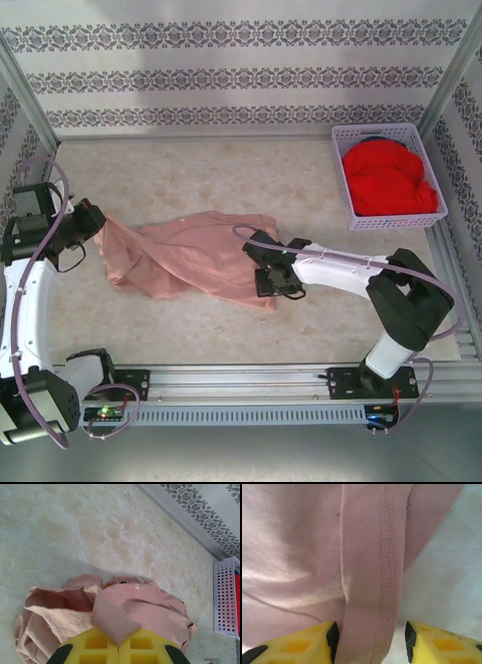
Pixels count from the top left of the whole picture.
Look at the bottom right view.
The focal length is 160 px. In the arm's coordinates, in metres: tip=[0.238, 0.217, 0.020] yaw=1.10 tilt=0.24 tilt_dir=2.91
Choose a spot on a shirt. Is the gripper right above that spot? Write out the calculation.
Shirt: pixel (302, 543)
Spot straight below the gripper: (372, 628)
Gap right in the picture ≈ -0.043 m
Gap up in the picture ≈ 0.049 m
Picture right, in the arm's axes = (cos(yaw), sin(yaw)) = (cos(1.10), sin(1.10)) = (0.454, 0.891)
Picture up, in the arm's axes = (-sin(yaw), cos(yaw)) = (-0.891, 0.454)
Move = gap right · picture right + gap up · picture up = -0.043 · (0.454, 0.891) + 0.049 · (-0.891, 0.454) = (-0.063, -0.016) m
Target = tip + move = (0.238, 0.217) + (-0.063, -0.016) = (0.175, 0.201) m
Distance to move = √((-0.063)² + (-0.016)²) = 0.065 m
Lined up (within 0.02 m)? 0.065 ≥ 0.02, so no
